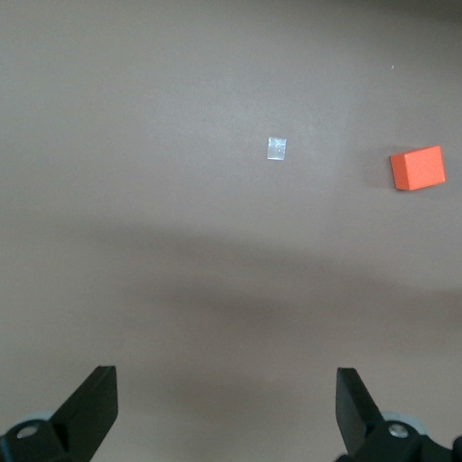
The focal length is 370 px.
### If the gripper were to line up with the orange cube near (418, 168), would it shift left or right?
Right.

### How far must I push the gripper forward so the fingertips line up with the orange cube near (418, 168)? Answer in m. A rough figure will do.
0.34 meters.

